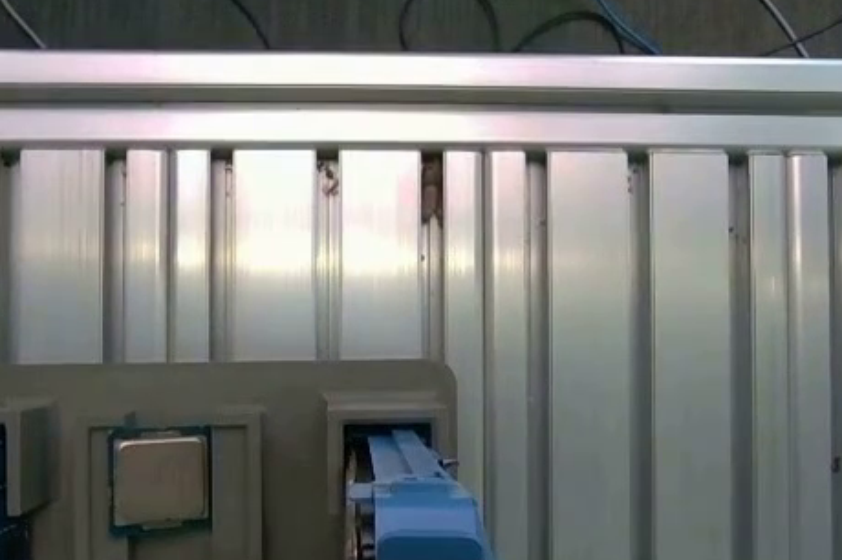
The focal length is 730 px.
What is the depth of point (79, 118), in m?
0.273
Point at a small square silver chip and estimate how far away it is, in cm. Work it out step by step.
Location: (160, 467)
Edges: (161, 432), (161, 526)
Span in the image = 526 - 432 = 94 px
Physical span ≈ 3.3 cm
Depth = focal length · physical span / span in the image = 730 · 3.3 / 94 = 25.6 cm
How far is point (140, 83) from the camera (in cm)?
27.3
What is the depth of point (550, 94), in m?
0.280
